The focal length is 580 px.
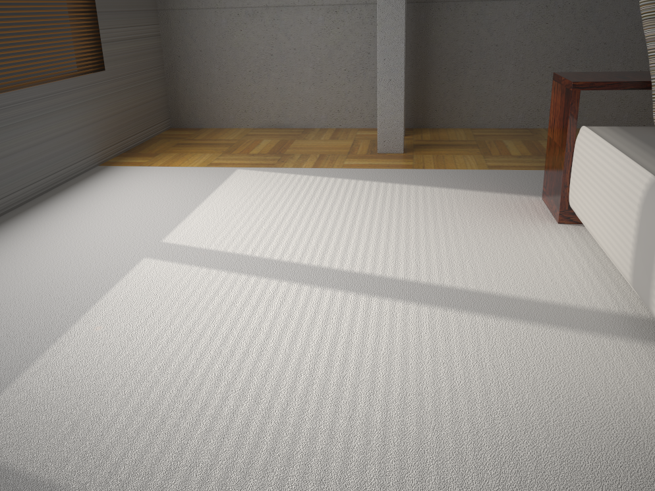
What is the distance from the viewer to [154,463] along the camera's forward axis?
60.3 inches

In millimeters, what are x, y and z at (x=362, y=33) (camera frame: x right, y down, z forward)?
(309, -1859, 4975)

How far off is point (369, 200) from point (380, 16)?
1.51 meters

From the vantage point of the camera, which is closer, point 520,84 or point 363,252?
point 363,252

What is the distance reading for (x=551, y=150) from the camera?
3.09 m

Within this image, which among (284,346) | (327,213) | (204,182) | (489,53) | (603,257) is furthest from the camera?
(489,53)

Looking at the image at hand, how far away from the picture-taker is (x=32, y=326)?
7.14 ft

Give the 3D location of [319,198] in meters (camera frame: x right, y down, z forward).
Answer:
(-0.05, -0.28, 3.45)

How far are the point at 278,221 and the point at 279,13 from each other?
2709 mm

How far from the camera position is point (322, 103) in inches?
207

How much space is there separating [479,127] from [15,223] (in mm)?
3763

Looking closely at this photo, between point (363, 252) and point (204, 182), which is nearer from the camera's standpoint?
point (363, 252)

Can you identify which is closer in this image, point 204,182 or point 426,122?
point 204,182

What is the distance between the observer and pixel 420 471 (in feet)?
4.85

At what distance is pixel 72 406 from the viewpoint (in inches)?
68.8

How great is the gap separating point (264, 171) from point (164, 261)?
59.8 inches

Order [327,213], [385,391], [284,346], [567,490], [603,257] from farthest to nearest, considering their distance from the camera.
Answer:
[327,213] > [603,257] > [284,346] > [385,391] > [567,490]

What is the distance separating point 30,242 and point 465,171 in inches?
104

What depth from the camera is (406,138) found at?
488 cm

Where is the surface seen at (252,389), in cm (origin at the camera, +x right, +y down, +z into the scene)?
(-22, 43, 179)

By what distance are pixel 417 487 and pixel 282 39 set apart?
14.5 ft

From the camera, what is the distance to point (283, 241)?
9.37 ft

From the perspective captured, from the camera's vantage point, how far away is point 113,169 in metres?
4.19
